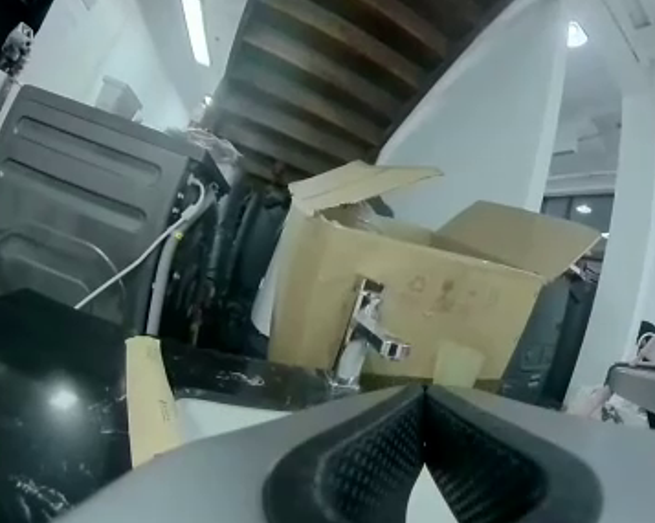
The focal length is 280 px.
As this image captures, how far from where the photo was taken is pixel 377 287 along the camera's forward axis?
0.39 metres

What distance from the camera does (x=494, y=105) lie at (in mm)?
1068

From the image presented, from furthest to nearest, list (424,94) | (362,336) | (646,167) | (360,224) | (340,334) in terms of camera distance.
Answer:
(424,94) → (646,167) → (360,224) → (340,334) → (362,336)

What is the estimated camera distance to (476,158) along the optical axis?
3.639ft

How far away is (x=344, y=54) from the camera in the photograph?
4.958ft

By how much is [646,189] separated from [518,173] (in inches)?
37.30

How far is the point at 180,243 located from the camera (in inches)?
23.76

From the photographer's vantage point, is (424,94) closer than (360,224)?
No

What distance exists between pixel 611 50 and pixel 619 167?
0.73m

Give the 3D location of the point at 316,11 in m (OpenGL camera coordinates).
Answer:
(-0.166, 1.419, -1.321)

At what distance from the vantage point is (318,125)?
2.02 m

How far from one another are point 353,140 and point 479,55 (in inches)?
43.02

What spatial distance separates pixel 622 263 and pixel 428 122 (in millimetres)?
1517

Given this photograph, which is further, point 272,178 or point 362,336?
point 272,178

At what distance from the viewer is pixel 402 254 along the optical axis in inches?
16.96

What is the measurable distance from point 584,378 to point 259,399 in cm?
157.6

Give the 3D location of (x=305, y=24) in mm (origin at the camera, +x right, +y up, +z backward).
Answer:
(-219, 1347, -1362)

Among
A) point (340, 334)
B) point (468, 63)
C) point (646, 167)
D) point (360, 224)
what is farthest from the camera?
point (468, 63)

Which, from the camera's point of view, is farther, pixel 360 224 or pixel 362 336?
pixel 360 224

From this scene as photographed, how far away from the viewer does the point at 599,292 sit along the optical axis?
997 mm

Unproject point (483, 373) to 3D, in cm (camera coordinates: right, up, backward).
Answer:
(33.8, -26.3, -53.2)

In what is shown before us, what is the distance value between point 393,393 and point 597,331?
5.318 feet

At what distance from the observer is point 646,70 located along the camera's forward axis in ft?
2.33
